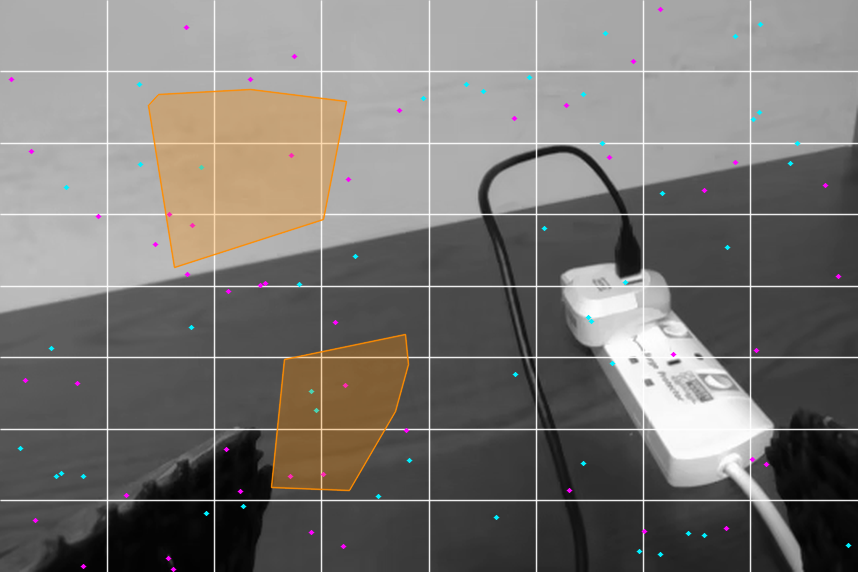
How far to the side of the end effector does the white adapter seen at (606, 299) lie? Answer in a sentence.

I'd say 6.5 centimetres right.

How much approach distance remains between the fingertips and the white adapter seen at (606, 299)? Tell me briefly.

23.4 centimetres along the approach axis.

